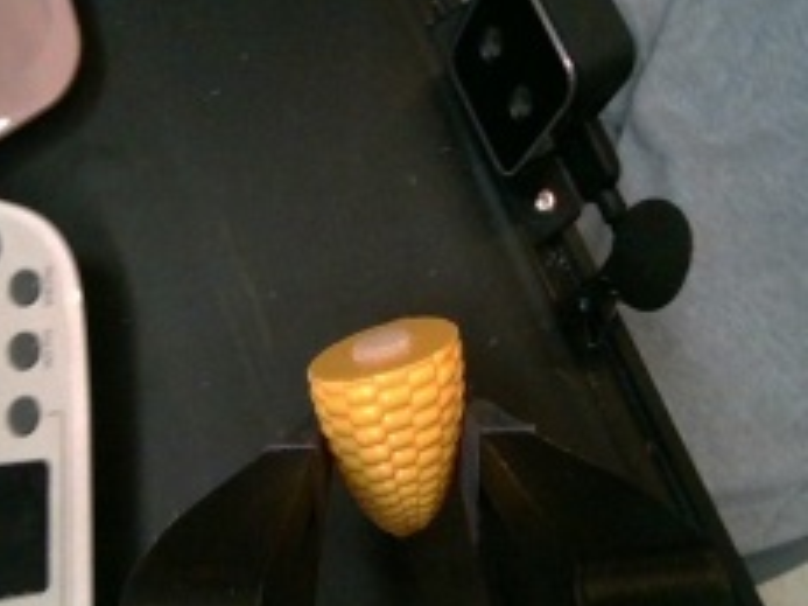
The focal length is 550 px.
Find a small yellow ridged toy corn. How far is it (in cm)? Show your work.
Location: (390, 397)
Endpoints: (328, 434), (460, 422)
Apparent size = sqrt((460 - 328)^2 + (434 - 422)^2) = 133 px
Physical size ≈ 3.0 cm
Distance from the camera = focal length * physical size / apparent size = 550 * 3.0 / 133 = 12.4 cm
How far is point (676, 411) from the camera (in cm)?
32.8
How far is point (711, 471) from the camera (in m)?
0.329
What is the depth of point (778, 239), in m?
0.333
